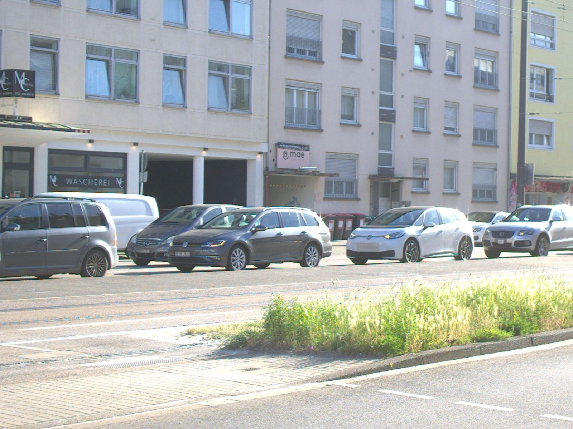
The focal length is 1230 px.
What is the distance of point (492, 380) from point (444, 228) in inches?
889

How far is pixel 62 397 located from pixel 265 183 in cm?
3818

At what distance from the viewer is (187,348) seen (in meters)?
12.1

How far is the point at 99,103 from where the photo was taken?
39720 mm

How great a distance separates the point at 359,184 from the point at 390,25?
700cm

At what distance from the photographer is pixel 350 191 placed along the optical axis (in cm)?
5110

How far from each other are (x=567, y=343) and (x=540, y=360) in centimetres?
153

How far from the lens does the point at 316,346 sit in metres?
11.4

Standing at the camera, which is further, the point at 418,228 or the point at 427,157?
the point at 427,157

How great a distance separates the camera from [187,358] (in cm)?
1134

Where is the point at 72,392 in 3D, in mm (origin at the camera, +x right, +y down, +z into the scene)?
(-1550, 1285, 8921)

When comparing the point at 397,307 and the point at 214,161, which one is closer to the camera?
the point at 397,307

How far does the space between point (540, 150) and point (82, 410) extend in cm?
5698

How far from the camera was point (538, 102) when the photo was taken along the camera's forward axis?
6276 cm

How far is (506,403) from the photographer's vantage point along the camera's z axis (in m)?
9.01

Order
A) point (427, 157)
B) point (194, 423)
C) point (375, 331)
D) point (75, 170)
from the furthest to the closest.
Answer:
1. point (427, 157)
2. point (75, 170)
3. point (375, 331)
4. point (194, 423)

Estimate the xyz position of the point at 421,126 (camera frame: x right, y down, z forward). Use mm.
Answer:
(6026, -3918, 54751)

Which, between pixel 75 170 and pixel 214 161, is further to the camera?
pixel 214 161

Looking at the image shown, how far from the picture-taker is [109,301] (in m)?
17.5

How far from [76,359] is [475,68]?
48.9 meters

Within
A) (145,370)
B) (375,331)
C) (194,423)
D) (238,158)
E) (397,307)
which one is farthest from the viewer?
(238,158)

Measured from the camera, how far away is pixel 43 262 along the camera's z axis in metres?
22.6

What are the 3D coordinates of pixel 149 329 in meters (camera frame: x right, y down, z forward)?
(-1.54, 1.29, 13.86)
